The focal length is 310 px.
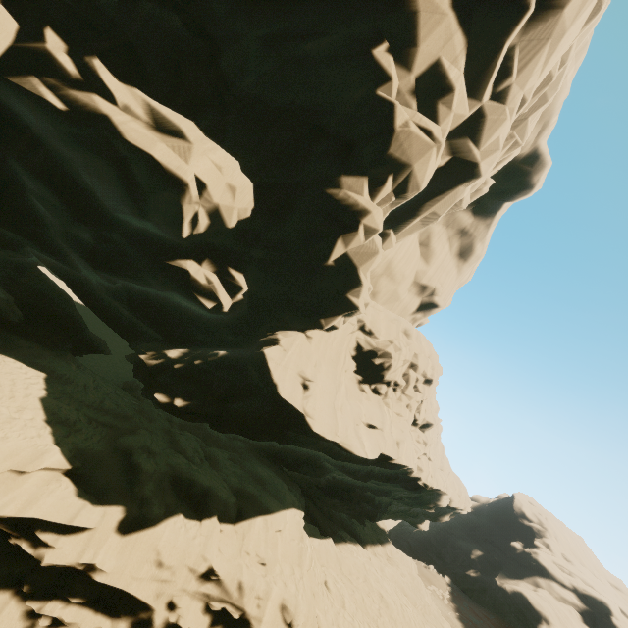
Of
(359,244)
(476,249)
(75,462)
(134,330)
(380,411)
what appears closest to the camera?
(75,462)

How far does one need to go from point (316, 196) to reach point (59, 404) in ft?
42.9

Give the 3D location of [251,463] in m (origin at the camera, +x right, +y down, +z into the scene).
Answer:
(-3.69, 8.85, 18.58)

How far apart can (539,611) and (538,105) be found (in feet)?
189

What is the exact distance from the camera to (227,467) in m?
16.4

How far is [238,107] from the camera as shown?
41.3 feet

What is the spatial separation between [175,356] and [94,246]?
5646mm

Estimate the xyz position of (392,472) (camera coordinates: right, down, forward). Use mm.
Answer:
(4674, 9494, 18812)

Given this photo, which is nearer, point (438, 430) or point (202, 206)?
point (202, 206)

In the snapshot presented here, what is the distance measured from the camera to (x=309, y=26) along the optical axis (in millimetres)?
11664

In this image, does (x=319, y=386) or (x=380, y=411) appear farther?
(x=380, y=411)

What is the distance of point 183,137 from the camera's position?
967 centimetres

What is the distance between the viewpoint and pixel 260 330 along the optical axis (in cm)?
1753

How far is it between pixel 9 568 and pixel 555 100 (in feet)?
116

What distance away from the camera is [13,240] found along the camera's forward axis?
1370 centimetres

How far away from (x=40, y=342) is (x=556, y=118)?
114 ft

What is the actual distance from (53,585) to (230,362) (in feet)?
27.0

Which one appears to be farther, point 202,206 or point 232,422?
point 232,422

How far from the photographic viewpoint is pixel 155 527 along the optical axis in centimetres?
1055

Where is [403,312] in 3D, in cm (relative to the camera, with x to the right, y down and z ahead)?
(831, -14, 2905)

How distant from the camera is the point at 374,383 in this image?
17.8 m

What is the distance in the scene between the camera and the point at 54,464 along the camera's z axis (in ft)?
32.0

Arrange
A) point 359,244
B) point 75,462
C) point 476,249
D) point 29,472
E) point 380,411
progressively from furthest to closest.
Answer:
point 476,249 > point 380,411 > point 359,244 > point 75,462 > point 29,472
